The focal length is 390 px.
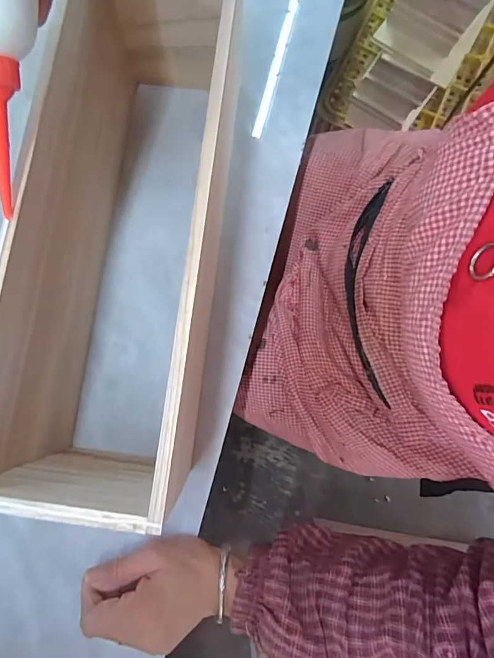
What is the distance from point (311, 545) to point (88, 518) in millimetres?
223

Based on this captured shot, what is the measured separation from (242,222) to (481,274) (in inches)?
9.89

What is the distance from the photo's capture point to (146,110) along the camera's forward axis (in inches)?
16.33

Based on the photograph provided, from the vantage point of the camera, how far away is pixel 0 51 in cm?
19.1

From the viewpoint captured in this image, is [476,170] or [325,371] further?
[325,371]

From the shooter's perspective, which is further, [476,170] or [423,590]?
[423,590]

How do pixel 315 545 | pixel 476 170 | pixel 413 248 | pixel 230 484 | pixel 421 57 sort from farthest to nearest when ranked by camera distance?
pixel 230 484 → pixel 421 57 → pixel 315 545 → pixel 413 248 → pixel 476 170

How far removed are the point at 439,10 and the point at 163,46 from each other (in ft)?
1.674

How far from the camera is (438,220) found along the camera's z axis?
0.235 m

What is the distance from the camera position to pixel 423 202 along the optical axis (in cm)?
25.2

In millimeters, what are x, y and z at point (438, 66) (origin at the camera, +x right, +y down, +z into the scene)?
(317, -442, 655)

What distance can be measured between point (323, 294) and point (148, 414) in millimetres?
246

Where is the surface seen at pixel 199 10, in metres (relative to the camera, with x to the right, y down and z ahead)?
(-0.043, -0.276, 0.326)

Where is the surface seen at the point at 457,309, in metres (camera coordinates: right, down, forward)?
(0.109, -0.011, 0.211)

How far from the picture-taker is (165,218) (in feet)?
1.319

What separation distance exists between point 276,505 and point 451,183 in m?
0.975

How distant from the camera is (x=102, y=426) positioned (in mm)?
368

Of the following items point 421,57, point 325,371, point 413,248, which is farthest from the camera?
point 421,57

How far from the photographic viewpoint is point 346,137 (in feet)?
1.704

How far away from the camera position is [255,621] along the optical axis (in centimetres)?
30.8

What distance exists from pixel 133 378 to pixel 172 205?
0.182m

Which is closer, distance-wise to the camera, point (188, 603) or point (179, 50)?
point (188, 603)

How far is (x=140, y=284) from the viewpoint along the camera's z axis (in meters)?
0.383
